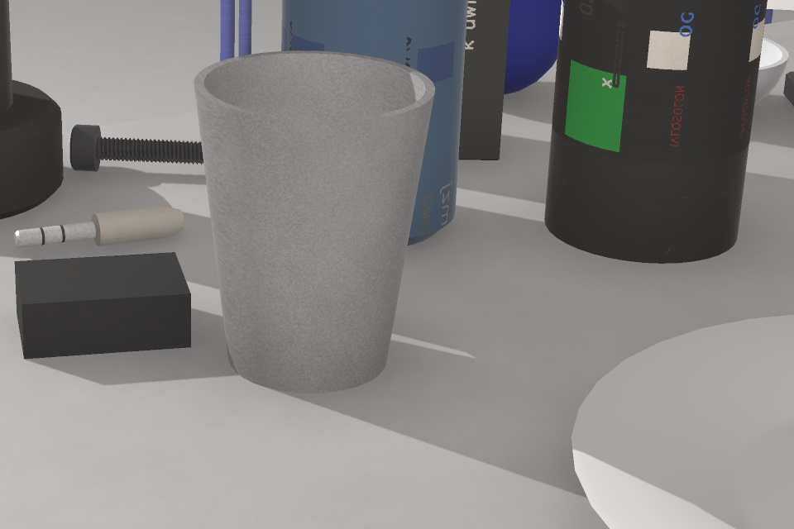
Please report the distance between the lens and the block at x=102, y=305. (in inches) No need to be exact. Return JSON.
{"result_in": 23}

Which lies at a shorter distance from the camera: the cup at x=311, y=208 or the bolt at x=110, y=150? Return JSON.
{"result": "cup"}

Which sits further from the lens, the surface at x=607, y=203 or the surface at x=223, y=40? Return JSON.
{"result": "surface at x=223, y=40"}

